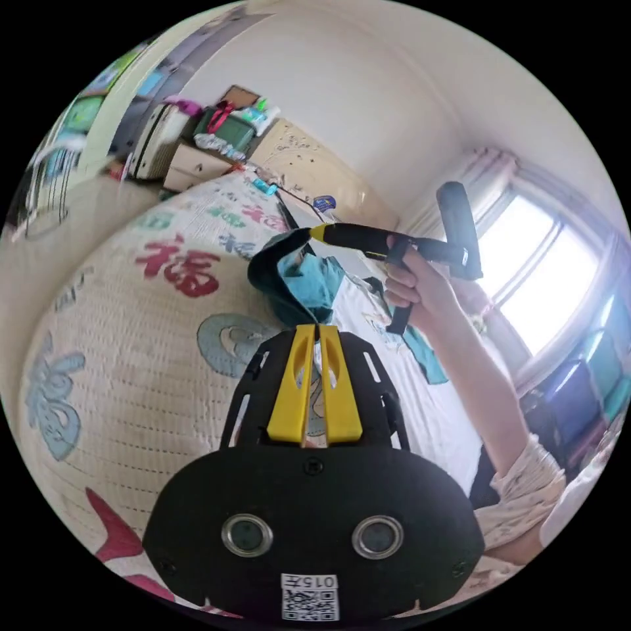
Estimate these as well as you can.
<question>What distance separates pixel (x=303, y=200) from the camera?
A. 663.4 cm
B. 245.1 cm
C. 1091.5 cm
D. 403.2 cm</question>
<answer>B</answer>
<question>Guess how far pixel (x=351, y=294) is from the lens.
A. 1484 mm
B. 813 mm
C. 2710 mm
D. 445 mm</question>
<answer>B</answer>
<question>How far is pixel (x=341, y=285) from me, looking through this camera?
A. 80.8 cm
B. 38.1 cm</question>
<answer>A</answer>
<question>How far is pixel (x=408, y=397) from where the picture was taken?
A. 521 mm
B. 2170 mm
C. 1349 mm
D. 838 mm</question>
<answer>A</answer>
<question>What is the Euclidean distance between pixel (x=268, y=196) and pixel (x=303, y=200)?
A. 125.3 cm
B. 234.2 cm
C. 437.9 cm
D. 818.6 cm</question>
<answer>A</answer>
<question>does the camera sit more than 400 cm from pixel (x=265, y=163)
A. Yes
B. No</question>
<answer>B</answer>
